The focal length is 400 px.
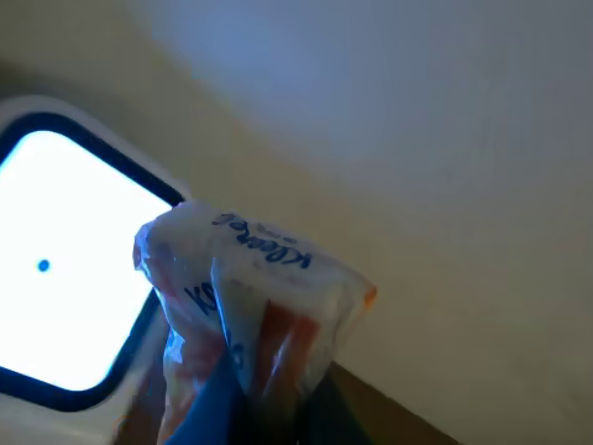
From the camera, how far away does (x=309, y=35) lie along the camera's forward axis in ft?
0.525

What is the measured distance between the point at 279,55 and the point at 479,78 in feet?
0.267

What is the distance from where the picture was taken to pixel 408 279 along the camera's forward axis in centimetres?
25.2

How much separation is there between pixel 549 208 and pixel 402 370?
178mm

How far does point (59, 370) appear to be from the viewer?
0.412 ft

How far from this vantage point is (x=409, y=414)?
1.225 ft

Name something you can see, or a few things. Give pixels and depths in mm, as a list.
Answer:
- scanner (11, 267): 122 mm
- orange tissue packet (245, 303): 76 mm

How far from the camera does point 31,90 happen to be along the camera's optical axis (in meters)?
0.188

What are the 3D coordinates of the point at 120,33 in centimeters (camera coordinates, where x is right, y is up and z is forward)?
(-7.6, 8.2, 16.7)

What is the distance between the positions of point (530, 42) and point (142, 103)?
16.5 centimetres

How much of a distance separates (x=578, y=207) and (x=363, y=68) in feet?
0.416

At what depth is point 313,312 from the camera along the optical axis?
7.2cm

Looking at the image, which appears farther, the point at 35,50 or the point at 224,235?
the point at 35,50

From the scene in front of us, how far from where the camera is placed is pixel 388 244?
234 millimetres

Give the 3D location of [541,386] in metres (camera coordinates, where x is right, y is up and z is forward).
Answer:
(0.184, -0.123, 0.314)

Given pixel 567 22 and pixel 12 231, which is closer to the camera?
pixel 12 231

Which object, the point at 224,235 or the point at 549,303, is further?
the point at 549,303

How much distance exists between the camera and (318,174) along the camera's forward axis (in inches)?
8.12
